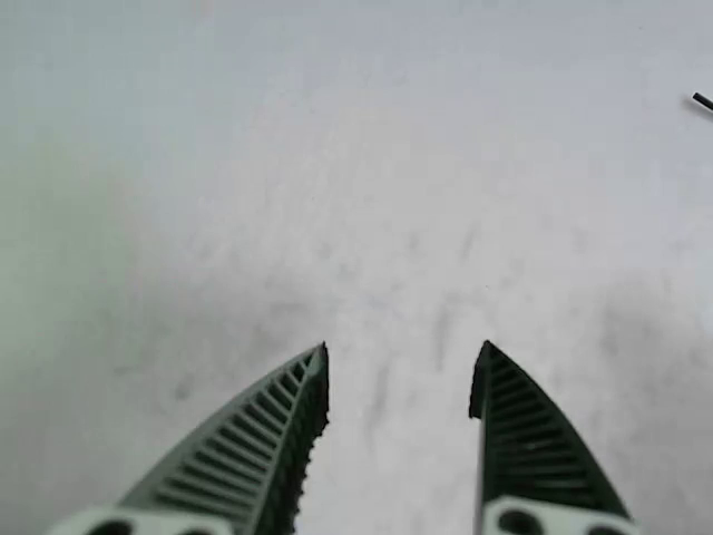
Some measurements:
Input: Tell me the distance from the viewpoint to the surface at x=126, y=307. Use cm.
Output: 19.0
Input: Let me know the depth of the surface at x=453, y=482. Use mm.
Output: 177
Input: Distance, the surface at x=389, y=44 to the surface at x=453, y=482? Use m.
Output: 0.185
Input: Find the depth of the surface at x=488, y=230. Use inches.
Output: 8.1
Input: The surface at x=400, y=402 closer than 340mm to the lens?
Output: Yes
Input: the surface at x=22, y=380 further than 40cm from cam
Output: No
